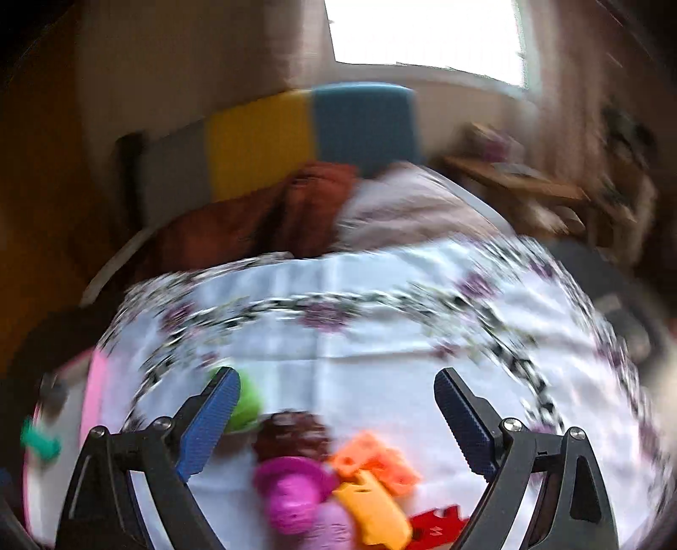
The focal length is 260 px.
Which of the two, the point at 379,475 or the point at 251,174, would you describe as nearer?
the point at 379,475

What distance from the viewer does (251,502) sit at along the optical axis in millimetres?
151

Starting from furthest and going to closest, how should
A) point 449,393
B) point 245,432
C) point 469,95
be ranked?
point 469,95
point 245,432
point 449,393

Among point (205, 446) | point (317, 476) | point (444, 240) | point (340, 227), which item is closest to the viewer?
point (205, 446)

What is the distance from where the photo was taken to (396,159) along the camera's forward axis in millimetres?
798

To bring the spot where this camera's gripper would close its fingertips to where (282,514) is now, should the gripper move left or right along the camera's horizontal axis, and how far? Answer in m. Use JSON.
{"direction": "left", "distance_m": 0.033}

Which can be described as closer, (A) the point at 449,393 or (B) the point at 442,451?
(A) the point at 449,393

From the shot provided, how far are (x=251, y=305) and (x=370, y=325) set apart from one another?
165 mm

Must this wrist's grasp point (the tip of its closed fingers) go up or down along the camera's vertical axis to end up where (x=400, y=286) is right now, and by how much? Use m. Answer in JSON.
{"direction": "up", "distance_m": 0.049}

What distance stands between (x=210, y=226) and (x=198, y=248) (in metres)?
0.109

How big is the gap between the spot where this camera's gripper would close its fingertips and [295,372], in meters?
0.139

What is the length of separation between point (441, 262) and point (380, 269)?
9.7cm

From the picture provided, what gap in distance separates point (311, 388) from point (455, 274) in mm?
252

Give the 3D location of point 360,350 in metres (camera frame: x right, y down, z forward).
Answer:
(0.025, 0.057, 0.269)

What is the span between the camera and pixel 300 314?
1.054ft

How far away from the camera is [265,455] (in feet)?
0.526

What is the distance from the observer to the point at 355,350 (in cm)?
27.1

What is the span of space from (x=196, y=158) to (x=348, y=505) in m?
1.035

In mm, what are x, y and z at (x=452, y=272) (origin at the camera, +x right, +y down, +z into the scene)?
(168, -34, 351)

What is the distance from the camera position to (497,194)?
731 mm

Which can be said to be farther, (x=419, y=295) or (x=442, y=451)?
(x=419, y=295)

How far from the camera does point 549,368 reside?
20.6 cm

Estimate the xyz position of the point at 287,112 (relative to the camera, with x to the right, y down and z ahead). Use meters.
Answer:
(-0.170, -0.624, 0.713)

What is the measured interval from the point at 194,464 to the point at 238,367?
212 mm

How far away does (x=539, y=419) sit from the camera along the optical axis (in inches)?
6.61

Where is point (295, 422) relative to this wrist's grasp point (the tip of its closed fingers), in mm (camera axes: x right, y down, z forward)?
(-33, 60, 51)

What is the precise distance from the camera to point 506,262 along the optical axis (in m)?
0.357
